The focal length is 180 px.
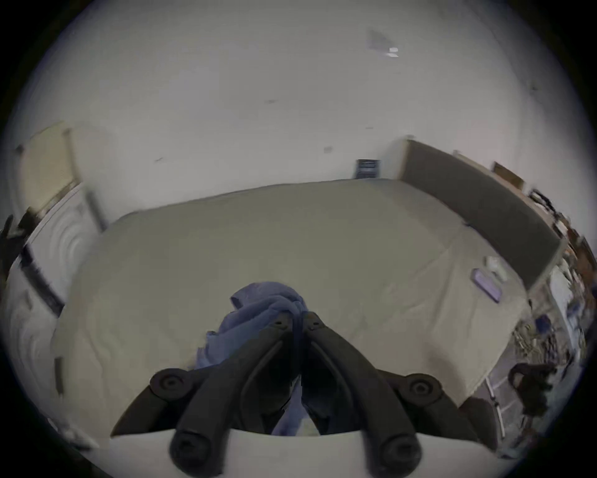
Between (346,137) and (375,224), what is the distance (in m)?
0.61

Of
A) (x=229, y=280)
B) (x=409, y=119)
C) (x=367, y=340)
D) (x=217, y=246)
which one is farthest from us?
(x=409, y=119)

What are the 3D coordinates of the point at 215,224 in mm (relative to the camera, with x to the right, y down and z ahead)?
(-341, -64, 664)

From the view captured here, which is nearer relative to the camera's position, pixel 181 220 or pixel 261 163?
pixel 181 220

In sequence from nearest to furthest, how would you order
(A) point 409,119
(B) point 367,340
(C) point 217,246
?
(B) point 367,340
(C) point 217,246
(A) point 409,119

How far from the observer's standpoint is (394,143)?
3.254 ft

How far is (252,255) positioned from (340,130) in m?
0.87

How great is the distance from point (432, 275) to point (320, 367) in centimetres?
56.6

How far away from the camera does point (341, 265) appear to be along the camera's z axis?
49.9 cm

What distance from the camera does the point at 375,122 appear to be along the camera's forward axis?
88.3cm

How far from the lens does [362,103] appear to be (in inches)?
31.29

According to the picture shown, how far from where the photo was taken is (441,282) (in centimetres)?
42.9

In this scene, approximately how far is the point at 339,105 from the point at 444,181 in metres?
0.73

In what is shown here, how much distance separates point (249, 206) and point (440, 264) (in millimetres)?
814

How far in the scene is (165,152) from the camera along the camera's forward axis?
2.307 ft

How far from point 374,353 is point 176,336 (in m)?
0.45

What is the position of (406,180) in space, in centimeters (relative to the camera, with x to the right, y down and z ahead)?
(74.6, -41.5, 103.5)

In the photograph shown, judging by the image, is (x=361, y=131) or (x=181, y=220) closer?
(x=181, y=220)

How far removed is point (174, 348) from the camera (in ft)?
0.93

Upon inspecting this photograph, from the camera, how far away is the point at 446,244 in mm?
552

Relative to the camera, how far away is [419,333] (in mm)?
322

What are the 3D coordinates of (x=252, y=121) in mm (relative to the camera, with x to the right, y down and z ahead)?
(-241, -610, 756)

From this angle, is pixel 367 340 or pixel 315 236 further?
pixel 315 236
